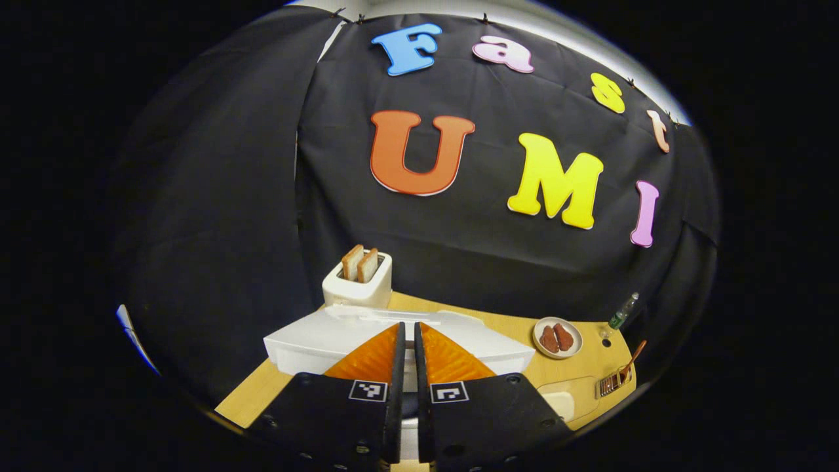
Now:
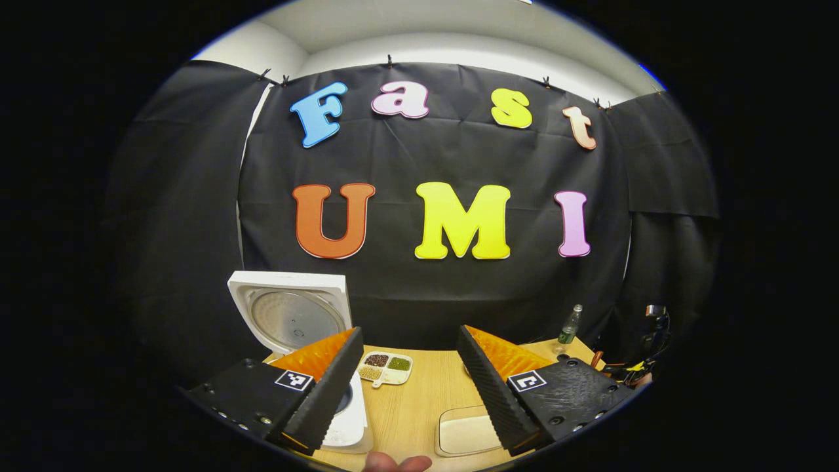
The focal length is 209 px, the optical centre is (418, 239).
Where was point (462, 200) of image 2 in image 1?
[562, 160]
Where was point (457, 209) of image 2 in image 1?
[556, 168]
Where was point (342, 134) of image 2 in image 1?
[437, 68]
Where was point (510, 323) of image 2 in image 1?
[574, 299]
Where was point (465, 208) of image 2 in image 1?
[563, 169]
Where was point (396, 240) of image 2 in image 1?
[489, 185]
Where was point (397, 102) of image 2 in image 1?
[500, 54]
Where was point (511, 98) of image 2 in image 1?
[607, 84]
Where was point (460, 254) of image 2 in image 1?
[551, 215]
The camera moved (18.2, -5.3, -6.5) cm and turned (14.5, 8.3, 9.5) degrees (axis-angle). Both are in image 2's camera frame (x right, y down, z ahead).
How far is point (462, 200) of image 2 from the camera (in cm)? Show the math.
In image 1: (562, 160)
Lens distortion: too large to triangulate
Depth: about 69.6 cm
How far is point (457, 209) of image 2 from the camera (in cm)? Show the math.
In image 1: (556, 168)
Lens distortion: too large to triangulate
Depth: about 69.7 cm
